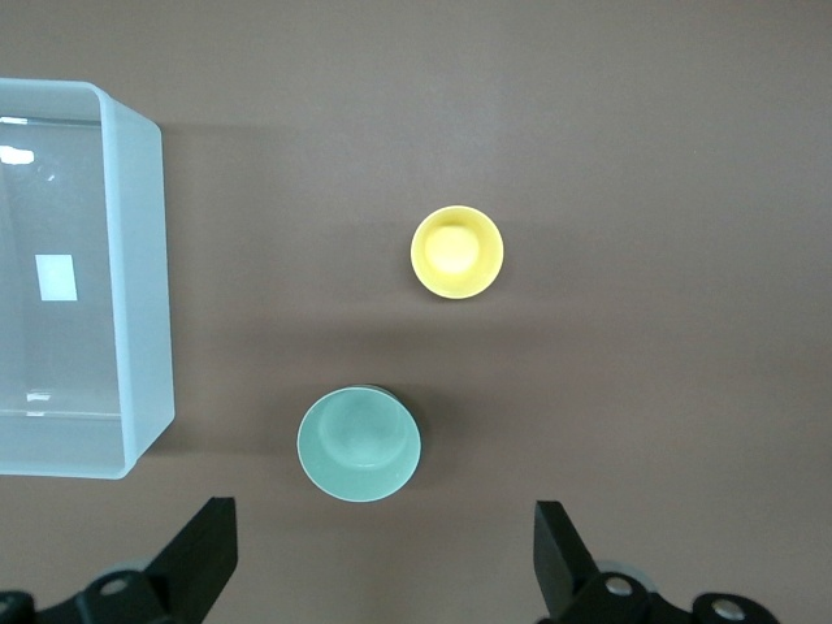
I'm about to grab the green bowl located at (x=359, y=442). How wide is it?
Measured across, the green bowl located at (x=359, y=442) comes to 12.3cm.
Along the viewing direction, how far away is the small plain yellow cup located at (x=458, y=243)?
The distance from the camera to the small plain yellow cup located at (x=458, y=243) is 49.4cm.
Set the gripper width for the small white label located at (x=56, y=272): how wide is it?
A gripper closing on the small white label located at (x=56, y=272) needs an opening of about 3.4cm.
